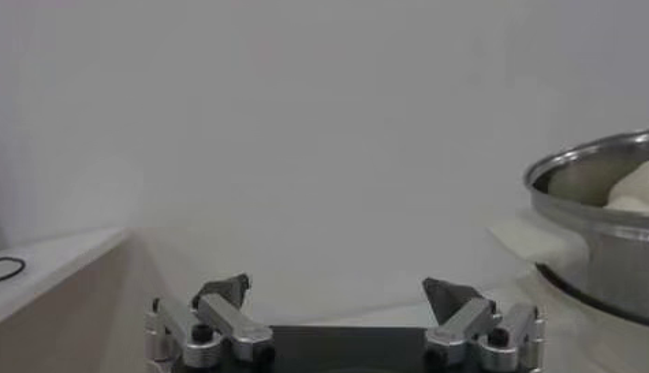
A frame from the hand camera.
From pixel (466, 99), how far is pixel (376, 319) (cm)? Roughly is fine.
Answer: 33 centimeters
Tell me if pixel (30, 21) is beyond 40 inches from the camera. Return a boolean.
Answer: False
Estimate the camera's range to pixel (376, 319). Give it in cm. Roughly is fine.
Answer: 65 centimeters
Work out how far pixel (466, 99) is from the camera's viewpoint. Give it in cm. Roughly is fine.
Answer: 62 centimeters
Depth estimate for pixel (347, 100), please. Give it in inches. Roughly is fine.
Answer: 25 inches
